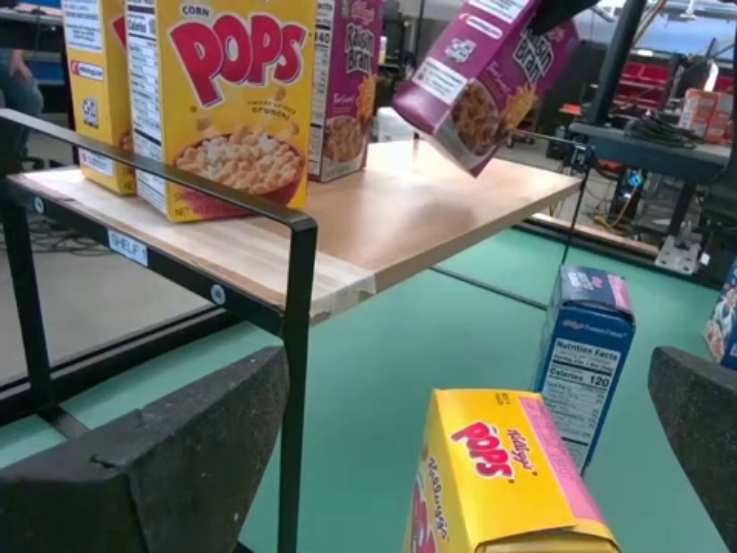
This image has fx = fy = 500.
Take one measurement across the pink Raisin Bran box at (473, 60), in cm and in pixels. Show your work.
Real span ≈ 7.7 cm
Edges: (442, 35), (532, 106)
Apparent span = √((532 − 442)² + (106 − 35)²) = 115 px
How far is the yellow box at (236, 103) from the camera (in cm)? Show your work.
Real span ≈ 7.8 cm
Edges: (132, 103), (310, 103)
Apparent span = 310 − 132 = 178 px
Depth = focal length × real span ÷ apparent span = 500 × 7.8 ÷ 178 = 21.9 cm
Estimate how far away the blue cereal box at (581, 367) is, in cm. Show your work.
Real span ≈ 4.5 cm
Edges: (540, 355), (618, 379)
Apparent span = √((618 − 540)² + (379 − 355)²) = 82 px
Depth = focal length × real span ÷ apparent span = 500 × 4.5 ÷ 82 = 27.4 cm
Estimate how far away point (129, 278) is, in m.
2.361
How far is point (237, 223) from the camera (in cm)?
23.8
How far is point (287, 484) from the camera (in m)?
0.200
